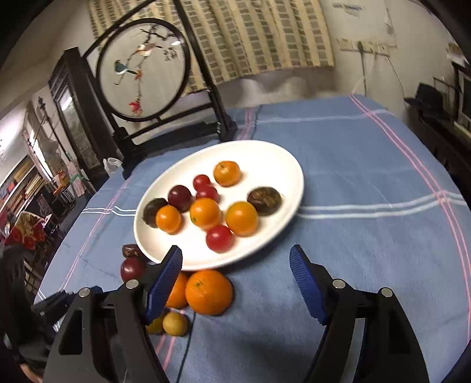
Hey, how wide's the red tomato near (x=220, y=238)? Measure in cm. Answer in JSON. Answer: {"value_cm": 3.0}
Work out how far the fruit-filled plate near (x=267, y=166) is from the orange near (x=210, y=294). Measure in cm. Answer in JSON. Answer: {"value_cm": 20.8}
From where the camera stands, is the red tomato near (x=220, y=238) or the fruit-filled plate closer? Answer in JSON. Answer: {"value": "red tomato"}
